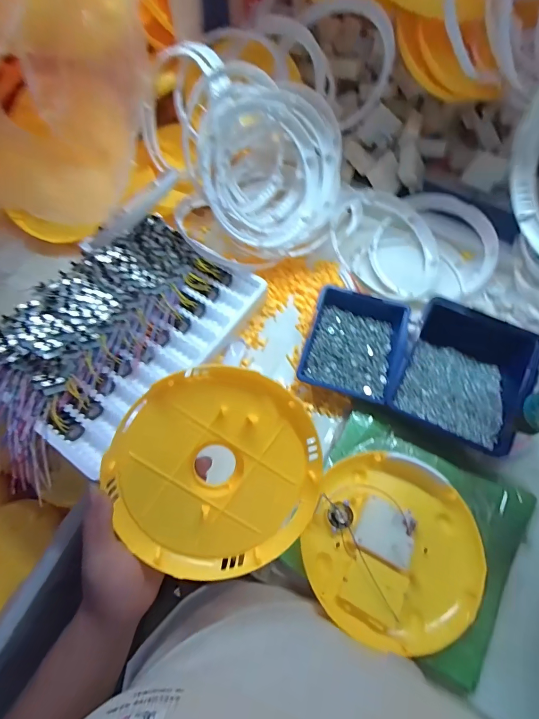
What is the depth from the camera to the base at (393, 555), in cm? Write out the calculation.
Opposite edges: (393, 453), (393, 653)
Physical size across the line of sight ~ 21.5 cm
Size in the image = 653 - 453 = 200 px
Focal length ~ 370 px
Depth = focal length * physical size / size in the image = 370 * 21.5 / 200 = 39.8 cm
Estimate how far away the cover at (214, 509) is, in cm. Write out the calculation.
Opposite edges: (99, 473), (322, 473)
Physical size across the line of sight ~ 19.5 cm
Size in the image = 322 - 99 = 223 px
Depth = focal length * physical size / size in the image = 370 * 19.5 / 223 = 32.4 cm
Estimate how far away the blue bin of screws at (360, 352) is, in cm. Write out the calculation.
Opposite edges: (371, 296), (341, 394)
Physical size across the line of sight ~ 13.7 cm
Size in the image = sqrt((371 - 341)**2 + (394 - 296)**2) = 102 px
Depth = focal length * physical size / size in the image = 370 * 13.7 / 102 = 49.7 cm
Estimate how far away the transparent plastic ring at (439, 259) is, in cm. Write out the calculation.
Opposite edges: (368, 252), (499, 252)
Physical size across the line of sight ~ 20.4 cm
Size in the image = 499 - 368 = 131 px
Depth = focal length * physical size / size in the image = 370 * 20.4 / 131 = 57.6 cm
